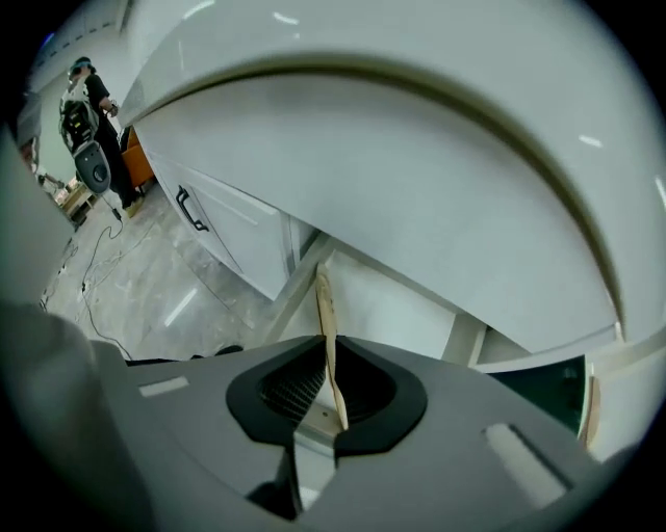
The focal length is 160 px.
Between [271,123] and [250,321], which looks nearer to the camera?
[271,123]

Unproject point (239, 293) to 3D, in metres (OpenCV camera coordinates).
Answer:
(-0.453, 0.152, 0.676)

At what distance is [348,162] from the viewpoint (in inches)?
2.91

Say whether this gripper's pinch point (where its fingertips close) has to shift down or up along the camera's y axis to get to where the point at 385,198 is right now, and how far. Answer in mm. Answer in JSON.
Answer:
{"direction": "up", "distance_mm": 87}

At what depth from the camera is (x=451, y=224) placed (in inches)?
2.81

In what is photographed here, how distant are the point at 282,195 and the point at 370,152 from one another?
3.14 inches

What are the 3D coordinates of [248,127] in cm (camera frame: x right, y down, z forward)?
(-5.8, -9.1, 7.8)

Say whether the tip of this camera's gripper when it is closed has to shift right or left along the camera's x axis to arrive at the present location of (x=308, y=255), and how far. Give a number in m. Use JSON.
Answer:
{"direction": "left", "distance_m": 0.026}

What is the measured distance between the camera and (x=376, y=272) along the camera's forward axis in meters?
0.22

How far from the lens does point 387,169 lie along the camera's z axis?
2.65 inches

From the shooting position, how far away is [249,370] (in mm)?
55

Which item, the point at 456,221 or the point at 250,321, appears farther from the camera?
the point at 250,321

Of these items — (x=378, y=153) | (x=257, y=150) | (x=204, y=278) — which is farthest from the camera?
(x=204, y=278)

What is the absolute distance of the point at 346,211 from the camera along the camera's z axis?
0.330 ft

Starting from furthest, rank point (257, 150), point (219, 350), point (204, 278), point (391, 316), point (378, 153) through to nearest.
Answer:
point (204, 278)
point (219, 350)
point (391, 316)
point (257, 150)
point (378, 153)

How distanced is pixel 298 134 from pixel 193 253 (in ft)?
3.62

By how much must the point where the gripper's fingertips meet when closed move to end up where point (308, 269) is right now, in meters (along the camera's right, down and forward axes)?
(-0.025, -0.044, 0.080)

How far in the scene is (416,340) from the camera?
0.20 meters

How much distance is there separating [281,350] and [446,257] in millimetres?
115

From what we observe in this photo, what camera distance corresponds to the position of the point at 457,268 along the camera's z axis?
0.293 ft

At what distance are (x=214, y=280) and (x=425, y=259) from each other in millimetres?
926

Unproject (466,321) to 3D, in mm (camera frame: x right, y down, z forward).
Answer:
(193, 88, 183)

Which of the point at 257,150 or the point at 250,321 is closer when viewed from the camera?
the point at 257,150

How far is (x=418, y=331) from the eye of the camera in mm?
199

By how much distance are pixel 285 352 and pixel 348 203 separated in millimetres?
95

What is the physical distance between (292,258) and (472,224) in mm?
201

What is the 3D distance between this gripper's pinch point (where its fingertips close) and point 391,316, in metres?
0.13
